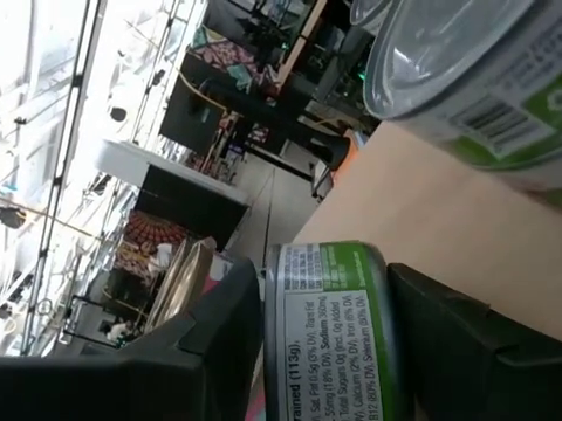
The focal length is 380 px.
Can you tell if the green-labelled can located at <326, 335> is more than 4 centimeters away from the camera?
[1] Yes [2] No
[1] Yes
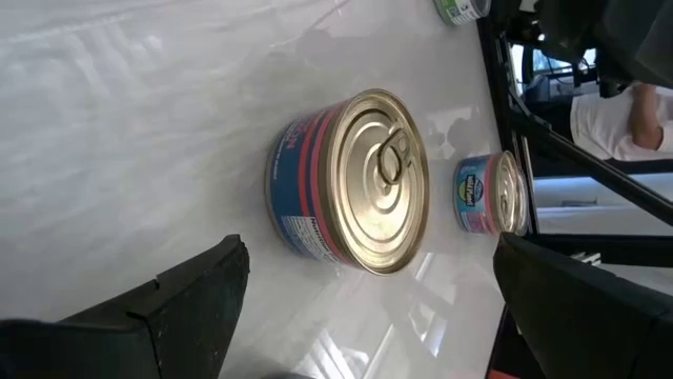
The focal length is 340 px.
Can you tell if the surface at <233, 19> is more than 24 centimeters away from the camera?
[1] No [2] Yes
[1] No
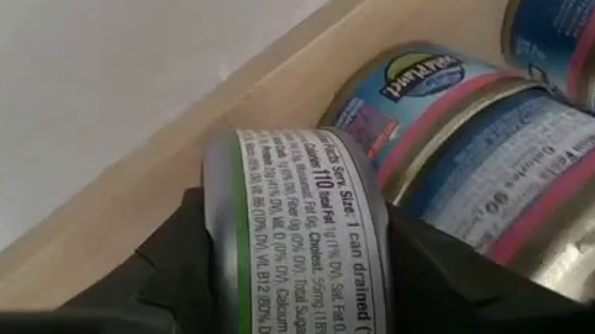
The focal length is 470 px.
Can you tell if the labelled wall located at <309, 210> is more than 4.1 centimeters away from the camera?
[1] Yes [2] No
[1] Yes
